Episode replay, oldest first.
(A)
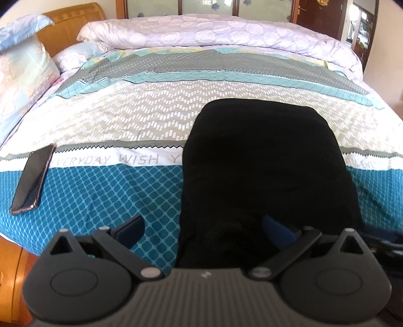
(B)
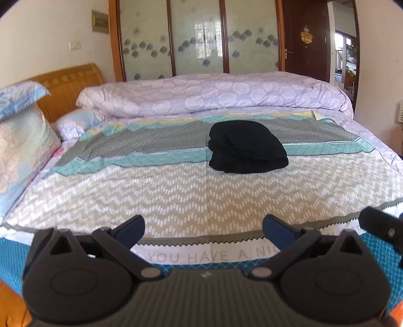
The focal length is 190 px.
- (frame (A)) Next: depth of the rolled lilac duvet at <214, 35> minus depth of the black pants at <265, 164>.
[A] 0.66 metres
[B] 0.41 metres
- [A]
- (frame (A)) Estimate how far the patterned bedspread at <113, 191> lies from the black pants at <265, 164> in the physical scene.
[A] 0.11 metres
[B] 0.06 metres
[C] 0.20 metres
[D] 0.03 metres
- [C]
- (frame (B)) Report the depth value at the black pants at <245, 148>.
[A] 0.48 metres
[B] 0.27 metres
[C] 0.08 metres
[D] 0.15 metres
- [A]
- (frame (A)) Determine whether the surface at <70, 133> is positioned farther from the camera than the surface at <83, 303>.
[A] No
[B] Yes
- [B]
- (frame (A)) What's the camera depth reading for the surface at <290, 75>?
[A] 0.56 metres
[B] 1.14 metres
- [A]
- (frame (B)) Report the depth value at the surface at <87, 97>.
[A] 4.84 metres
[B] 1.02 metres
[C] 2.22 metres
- [B]
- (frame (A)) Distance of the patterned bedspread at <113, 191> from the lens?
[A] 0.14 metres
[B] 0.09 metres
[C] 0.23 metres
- [C]
